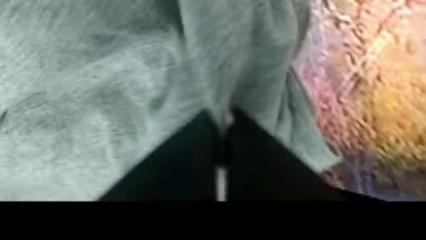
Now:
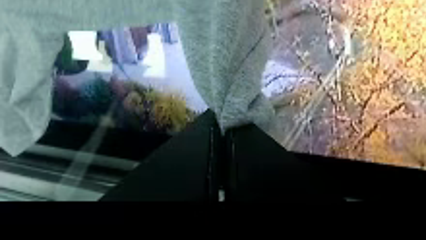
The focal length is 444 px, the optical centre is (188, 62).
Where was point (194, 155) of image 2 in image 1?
on the gripper
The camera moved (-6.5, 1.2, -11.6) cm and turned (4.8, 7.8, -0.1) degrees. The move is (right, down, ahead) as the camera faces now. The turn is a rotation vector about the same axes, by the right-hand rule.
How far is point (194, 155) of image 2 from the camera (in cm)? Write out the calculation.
Match in image 1: it moves with the camera, so can't triangulate
Estimated depth ≈ 12.8 cm
